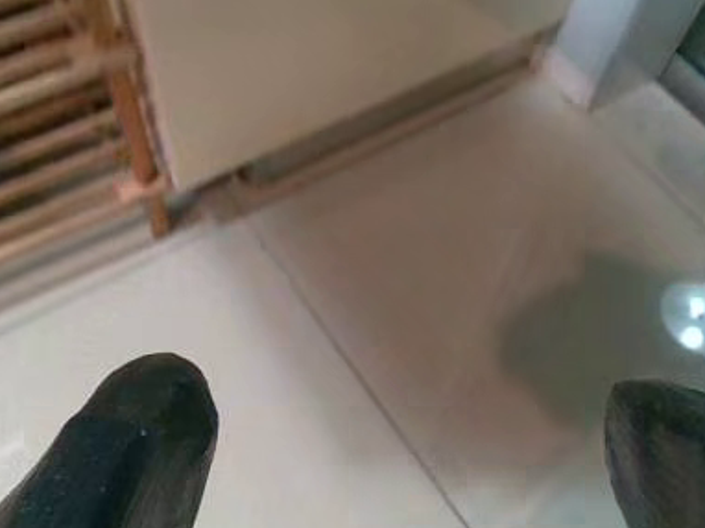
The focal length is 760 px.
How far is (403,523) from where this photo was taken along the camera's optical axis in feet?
2.43

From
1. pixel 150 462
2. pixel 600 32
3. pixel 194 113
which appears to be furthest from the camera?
pixel 600 32

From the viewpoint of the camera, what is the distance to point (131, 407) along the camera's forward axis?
7.9 centimetres

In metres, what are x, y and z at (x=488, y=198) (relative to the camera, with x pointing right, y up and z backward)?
(0.160, 0.076, -0.893)

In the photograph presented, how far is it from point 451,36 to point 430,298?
31.3 centimetres

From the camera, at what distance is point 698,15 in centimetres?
104.3

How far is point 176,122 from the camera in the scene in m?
0.75

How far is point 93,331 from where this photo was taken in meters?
0.79

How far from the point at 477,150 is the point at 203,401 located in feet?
2.80

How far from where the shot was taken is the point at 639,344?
84.0cm

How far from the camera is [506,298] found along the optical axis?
2.795 ft

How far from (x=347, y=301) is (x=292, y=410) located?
0.14 metres

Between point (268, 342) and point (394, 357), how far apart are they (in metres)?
0.14

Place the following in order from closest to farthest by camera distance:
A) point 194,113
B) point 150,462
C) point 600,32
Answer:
point 150,462 < point 194,113 < point 600,32

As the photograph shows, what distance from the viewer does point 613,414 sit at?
0.10 meters

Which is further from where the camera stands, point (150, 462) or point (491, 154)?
point (491, 154)

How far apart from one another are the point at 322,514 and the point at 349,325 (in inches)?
8.05

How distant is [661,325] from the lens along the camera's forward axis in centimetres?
84.9

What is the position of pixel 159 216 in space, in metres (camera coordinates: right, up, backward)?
(-0.214, 0.052, -0.844)

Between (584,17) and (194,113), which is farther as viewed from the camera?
(584,17)

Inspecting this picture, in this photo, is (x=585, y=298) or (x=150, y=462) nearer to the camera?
(x=150, y=462)

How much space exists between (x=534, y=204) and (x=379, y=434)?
1.089 ft

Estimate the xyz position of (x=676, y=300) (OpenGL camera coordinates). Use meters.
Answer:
(0.373, -0.042, -0.861)
